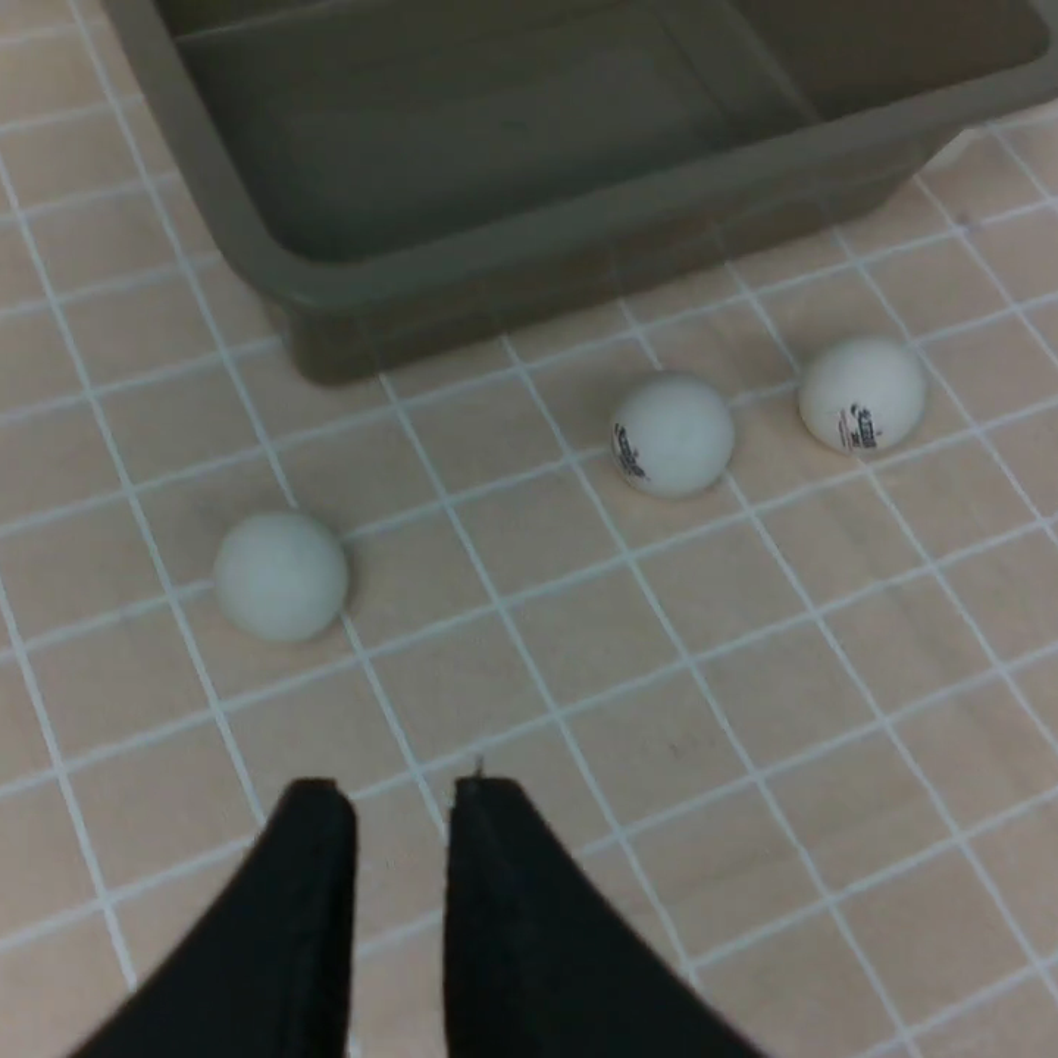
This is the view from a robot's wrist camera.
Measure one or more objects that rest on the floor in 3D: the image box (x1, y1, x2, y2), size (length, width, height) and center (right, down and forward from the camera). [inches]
- white ball: [213, 511, 350, 644]; [1.5, 1.2, 1.3]; [-2.9, 0.7, 15.4] in
- white ball: [610, 373, 735, 498]; [1.3, 1.3, 1.5]; [1.7, -1.0, 17.3] in
- white ball: [798, 338, 927, 454]; [1.4, 1.3, 1.5]; [4.2, -1.6, 18.3] in

